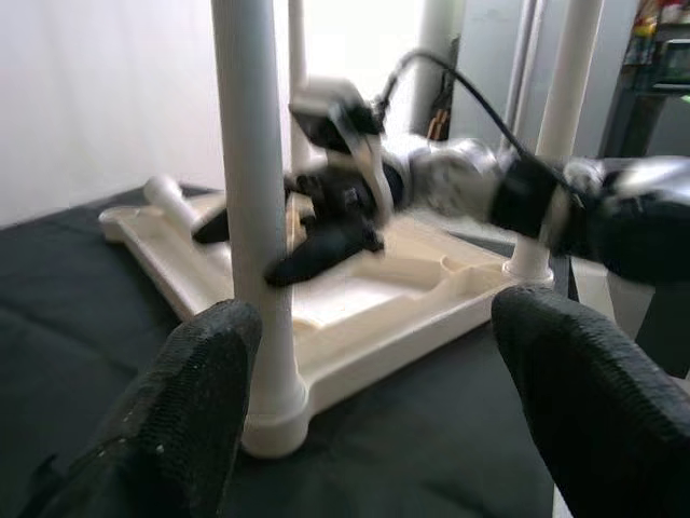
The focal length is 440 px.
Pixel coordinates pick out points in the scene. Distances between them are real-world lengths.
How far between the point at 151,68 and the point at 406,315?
0.71 metres

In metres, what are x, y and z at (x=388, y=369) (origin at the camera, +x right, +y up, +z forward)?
(0.033, -0.090, 0.361)

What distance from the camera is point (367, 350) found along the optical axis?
34.3cm

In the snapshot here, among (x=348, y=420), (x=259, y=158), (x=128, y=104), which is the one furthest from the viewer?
(x=128, y=104)

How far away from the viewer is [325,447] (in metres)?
0.30

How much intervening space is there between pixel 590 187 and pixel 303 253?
198 mm

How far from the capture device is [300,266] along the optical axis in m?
0.26

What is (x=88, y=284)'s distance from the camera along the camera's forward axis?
1.582 ft

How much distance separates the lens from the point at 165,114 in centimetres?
83.4

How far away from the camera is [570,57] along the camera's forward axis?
0.39 m

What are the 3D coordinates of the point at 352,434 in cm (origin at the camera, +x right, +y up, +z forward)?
(0.3, -12.3, 31.1)

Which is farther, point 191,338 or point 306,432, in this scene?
point 306,432

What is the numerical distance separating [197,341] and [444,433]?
284 mm

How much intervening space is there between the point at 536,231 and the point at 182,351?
1.008ft

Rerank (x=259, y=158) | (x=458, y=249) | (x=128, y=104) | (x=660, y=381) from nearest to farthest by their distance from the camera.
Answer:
(x=660, y=381)
(x=259, y=158)
(x=458, y=249)
(x=128, y=104)

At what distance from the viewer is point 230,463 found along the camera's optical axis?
0.08 meters

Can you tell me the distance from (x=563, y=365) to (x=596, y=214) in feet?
0.84

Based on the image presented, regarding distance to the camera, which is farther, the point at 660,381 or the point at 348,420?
the point at 348,420

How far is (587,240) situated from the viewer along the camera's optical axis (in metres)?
0.30

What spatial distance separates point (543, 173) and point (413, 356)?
178 mm

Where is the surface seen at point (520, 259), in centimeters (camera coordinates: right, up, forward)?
(18.5, 0.0, 47.5)

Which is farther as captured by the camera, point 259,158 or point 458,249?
point 458,249

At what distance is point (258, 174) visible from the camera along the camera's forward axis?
0.778 feet
